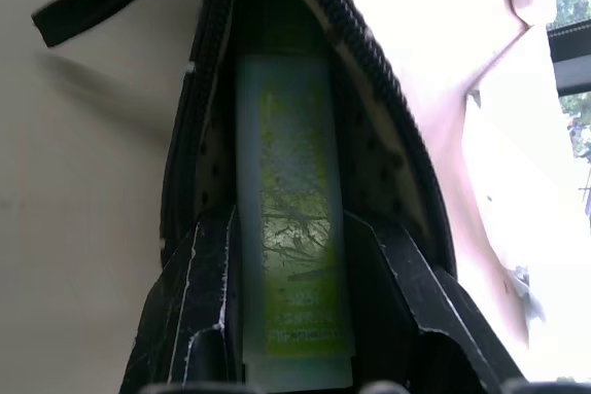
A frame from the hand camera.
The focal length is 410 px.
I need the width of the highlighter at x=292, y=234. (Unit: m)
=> That'd be about 0.021 m.
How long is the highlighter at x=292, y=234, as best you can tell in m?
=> 0.071 m end to end.
